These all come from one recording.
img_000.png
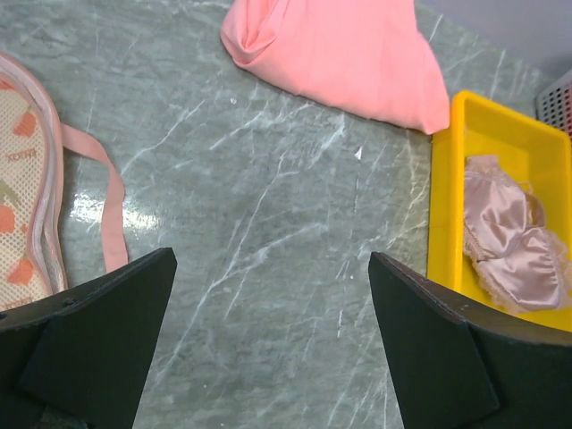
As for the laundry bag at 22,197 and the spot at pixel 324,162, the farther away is the spot at pixel 324,162.
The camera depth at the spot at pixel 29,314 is 7.8 cm.
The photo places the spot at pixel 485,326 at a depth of 7.2 cm.
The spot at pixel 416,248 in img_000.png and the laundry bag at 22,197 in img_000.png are 44.9 cm apart.
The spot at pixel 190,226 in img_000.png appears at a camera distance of 37.0 cm.
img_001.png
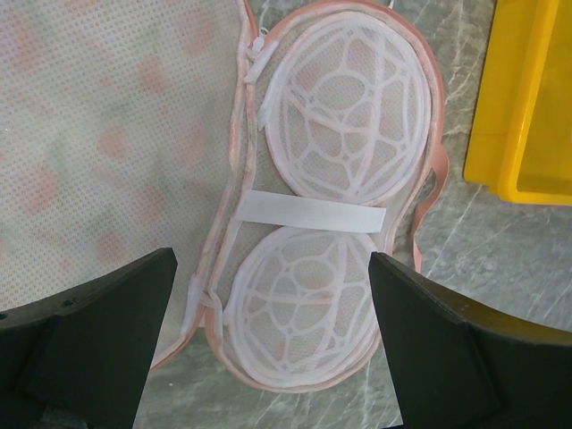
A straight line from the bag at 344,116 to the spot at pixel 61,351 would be 26.4 cm long.
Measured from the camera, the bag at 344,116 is 29.3 cm away.
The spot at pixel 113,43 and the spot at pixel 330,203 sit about 18.2 cm from each other.
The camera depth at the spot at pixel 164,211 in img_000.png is 36.2 cm.
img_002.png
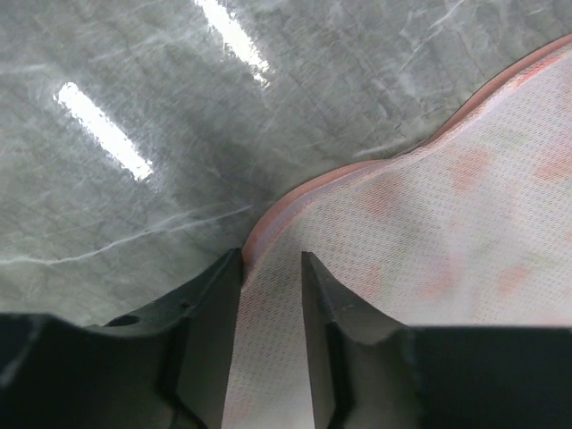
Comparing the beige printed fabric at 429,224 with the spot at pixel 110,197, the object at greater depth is the beige printed fabric at 429,224.
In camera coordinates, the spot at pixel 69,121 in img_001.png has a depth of 21.2 cm.
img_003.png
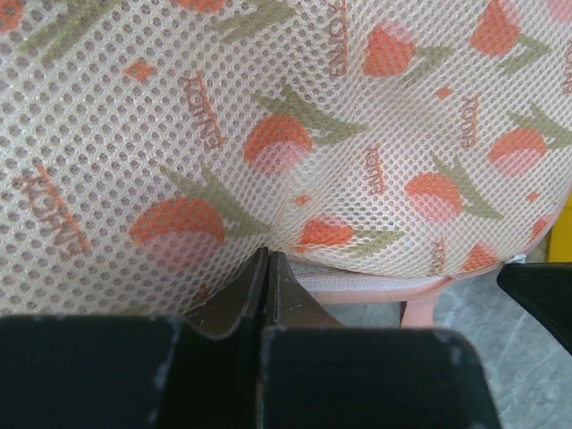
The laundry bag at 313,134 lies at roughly 12.9 cm from the camera.
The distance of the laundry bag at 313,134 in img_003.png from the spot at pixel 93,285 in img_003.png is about 8.7 cm.
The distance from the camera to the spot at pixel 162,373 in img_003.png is 3.3 cm.
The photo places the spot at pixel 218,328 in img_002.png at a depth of 10.4 cm.
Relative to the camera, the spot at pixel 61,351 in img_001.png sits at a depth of 7.6 cm.
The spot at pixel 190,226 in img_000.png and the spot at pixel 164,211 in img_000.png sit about 3.1 cm from each other.
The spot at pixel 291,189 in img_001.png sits 26.5 cm from the camera.
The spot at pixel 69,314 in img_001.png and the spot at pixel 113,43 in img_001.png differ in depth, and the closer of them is the spot at pixel 69,314 in img_001.png.
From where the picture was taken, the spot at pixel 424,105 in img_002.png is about 14.9 cm away.
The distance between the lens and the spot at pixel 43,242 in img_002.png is 13.7 cm.
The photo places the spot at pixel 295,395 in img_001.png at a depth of 33.8 cm.
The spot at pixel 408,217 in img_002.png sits 15.5 cm from the camera.
